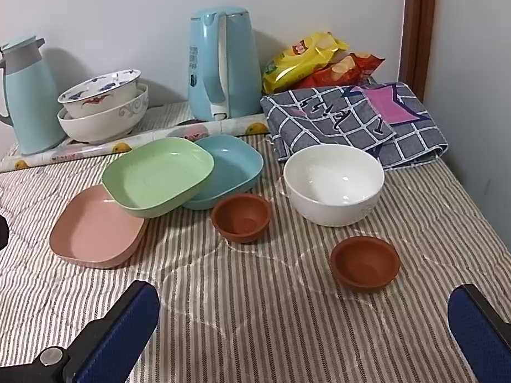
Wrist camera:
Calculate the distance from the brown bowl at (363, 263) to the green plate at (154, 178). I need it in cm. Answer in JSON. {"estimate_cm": 30.0}
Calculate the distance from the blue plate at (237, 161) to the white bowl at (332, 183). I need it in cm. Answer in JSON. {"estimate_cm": 15.4}
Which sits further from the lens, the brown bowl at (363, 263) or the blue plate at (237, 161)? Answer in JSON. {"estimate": "blue plate"}
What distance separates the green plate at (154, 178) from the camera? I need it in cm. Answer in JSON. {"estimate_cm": 44.2}
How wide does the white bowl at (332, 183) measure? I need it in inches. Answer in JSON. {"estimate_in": 4.7}
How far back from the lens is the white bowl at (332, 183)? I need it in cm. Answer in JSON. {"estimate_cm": 45.3}
